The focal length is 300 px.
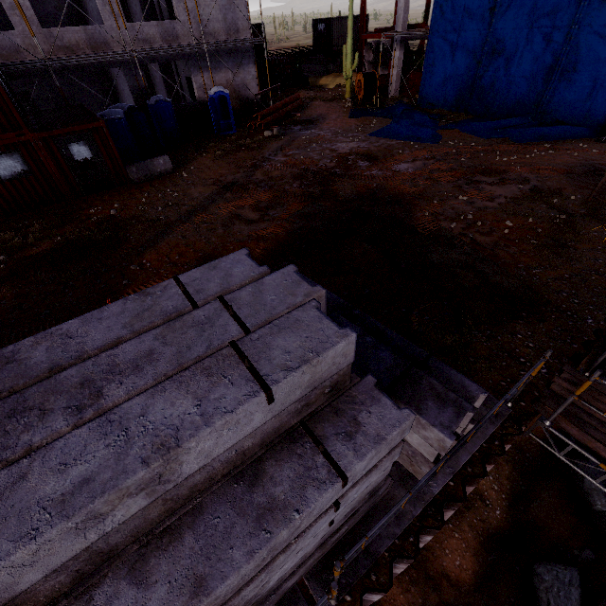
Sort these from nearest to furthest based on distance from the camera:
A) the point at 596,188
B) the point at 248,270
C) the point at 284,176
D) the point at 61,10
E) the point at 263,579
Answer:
1. the point at 263,579
2. the point at 248,270
3. the point at 596,188
4. the point at 284,176
5. the point at 61,10

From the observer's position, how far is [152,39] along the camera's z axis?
1739 cm

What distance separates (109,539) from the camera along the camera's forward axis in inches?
78.7

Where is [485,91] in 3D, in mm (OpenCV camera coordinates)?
(10856, -12605, 18047)

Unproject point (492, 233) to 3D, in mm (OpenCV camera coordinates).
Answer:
(5654, -2073, 9023)

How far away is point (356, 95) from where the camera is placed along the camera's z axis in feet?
72.8

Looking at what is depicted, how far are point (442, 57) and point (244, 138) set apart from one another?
13533 mm

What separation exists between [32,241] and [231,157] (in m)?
9.54

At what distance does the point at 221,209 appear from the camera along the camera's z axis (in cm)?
1131

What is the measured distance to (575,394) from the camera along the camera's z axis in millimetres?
4277

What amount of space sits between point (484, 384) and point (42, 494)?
19.8ft

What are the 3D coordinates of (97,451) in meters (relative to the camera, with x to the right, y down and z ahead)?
(-1.32, 0.95, 1.94)

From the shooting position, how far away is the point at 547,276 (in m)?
7.46

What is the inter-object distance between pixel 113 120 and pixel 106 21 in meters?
6.41

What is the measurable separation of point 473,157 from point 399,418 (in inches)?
589

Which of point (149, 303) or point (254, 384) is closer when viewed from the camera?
point (254, 384)

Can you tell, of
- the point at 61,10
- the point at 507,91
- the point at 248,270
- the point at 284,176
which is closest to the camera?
the point at 248,270

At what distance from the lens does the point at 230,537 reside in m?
2.18

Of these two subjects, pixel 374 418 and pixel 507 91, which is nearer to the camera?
pixel 374 418

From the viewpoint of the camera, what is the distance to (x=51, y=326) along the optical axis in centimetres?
714

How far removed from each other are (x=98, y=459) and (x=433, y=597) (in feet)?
34.5

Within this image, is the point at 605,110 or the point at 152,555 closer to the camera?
the point at 152,555

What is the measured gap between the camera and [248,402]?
2.12 meters
